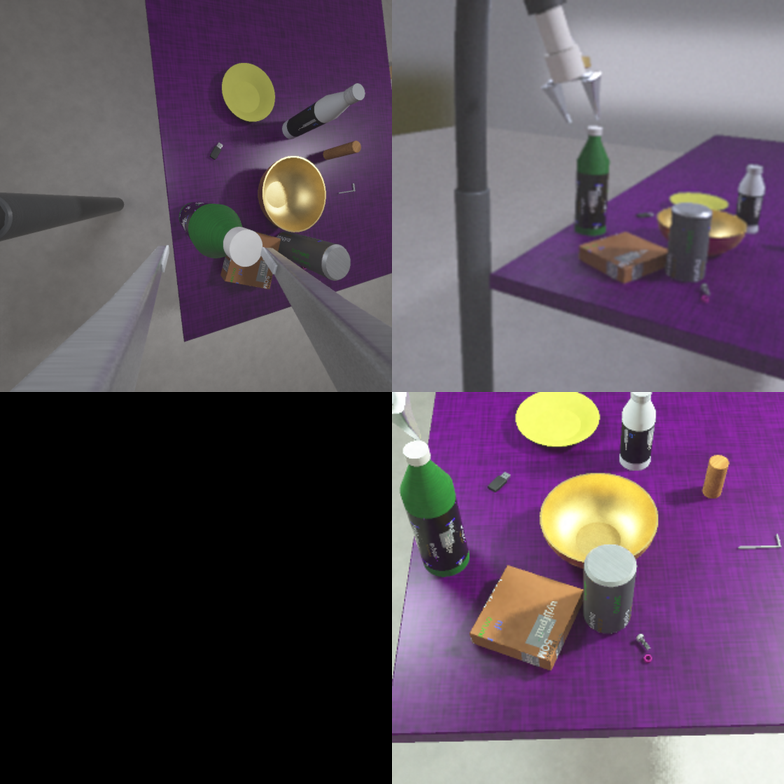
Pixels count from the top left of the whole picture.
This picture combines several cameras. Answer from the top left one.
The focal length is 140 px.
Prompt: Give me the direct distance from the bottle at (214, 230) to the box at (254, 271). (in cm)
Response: Approximately 25.8 centimeters

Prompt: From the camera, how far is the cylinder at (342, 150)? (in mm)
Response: Approximately 372 millimeters

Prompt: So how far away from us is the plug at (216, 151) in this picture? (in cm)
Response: Approximately 34.0 centimeters

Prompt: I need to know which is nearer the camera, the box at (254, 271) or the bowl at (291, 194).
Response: The box

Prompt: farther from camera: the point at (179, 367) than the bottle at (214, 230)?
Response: Yes

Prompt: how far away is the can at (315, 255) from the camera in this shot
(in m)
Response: Approximately 0.273 meters

